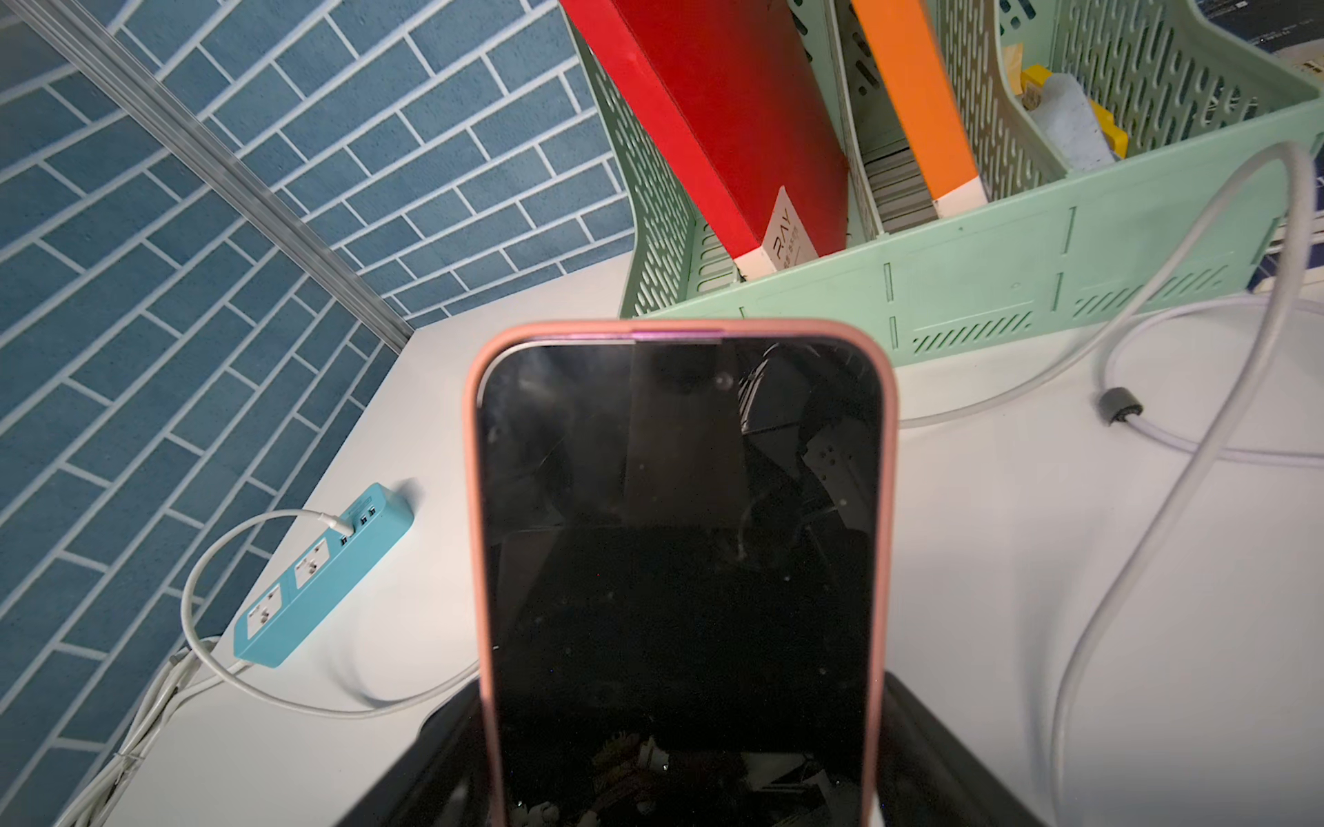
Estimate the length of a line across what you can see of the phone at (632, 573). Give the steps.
Real span: about 7.1 cm
Opposite edges: (474, 573), (887, 573)
Span in pixels = 887 - 474 = 413 px
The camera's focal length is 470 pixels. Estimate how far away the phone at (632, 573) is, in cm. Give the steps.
Distance from the camera = focal length * real span / span in pixels = 470 * 7.1 / 413 = 8.1 cm
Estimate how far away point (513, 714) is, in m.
0.08
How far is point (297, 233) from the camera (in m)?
0.61
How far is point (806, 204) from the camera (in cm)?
31.5
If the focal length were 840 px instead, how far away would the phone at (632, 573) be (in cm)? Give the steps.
Distance from the camera = focal length * real span / span in pixels = 840 * 7.1 / 413 = 14.4 cm
